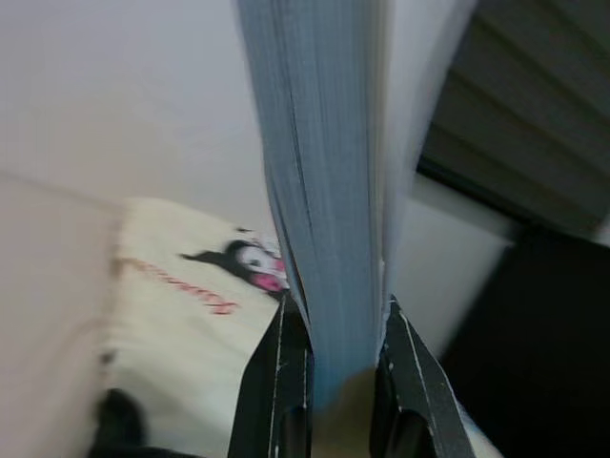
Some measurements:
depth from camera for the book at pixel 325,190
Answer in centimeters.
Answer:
Around 6.8 centimeters
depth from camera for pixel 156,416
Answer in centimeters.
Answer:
Around 34.4 centimeters
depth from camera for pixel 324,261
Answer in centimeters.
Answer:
Around 7.1 centimeters
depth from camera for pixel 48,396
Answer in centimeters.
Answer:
Around 34.1 centimeters
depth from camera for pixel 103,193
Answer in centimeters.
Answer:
Around 79.7 centimeters
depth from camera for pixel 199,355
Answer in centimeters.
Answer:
Around 40.7 centimeters
